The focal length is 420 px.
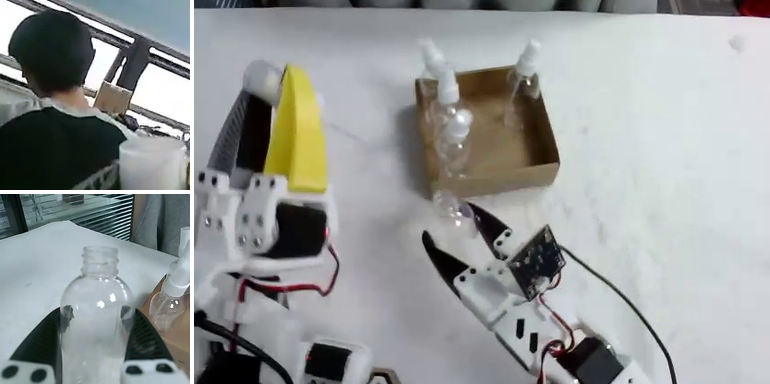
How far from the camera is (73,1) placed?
6.077 feet

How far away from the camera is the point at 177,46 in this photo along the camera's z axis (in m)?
1.917

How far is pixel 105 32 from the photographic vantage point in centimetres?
187.5

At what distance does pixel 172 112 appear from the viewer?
1961 millimetres

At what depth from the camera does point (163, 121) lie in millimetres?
1963
